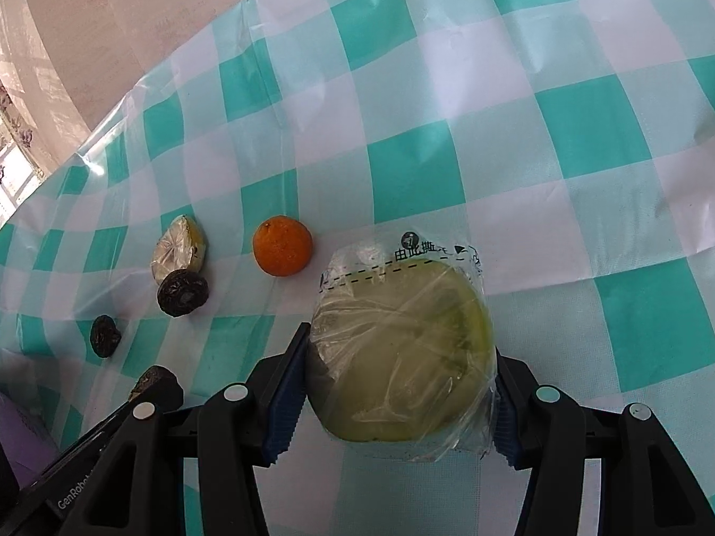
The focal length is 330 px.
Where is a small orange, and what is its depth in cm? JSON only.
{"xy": [281, 240], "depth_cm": 18.7}
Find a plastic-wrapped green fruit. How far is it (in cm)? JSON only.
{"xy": [402, 356], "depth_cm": 8.8}
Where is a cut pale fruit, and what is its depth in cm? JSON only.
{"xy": [181, 248], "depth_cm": 22.6}
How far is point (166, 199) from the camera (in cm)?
26.6
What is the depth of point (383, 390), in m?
0.085
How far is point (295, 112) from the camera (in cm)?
22.4
